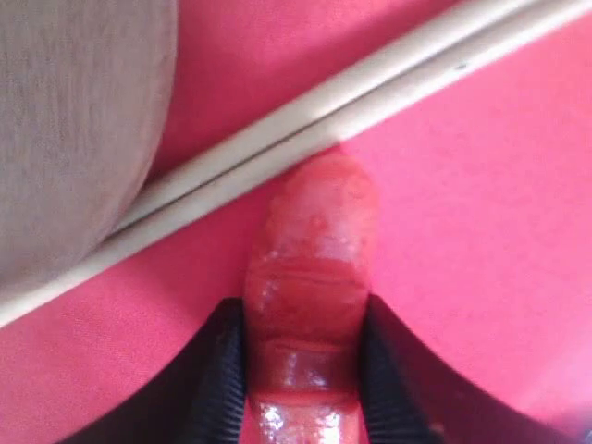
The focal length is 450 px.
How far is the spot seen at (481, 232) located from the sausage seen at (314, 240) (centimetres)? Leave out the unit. 4.7
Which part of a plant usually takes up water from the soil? The roots usually take up water from the soil.
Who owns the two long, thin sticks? The photo doesn't show who owns them, so I can't tell.
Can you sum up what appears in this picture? A shiny red, sausage-like object sits between dark gripper fingers on a pinkish-red surface, beside two pale sticks and a rounded greyish object.
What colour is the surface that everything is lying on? Pinkish red
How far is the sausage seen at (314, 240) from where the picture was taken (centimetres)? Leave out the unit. 9.4
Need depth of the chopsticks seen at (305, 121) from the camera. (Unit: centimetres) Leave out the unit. 10.6
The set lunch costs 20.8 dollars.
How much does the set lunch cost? The set lunch costs 20.8 dollars.
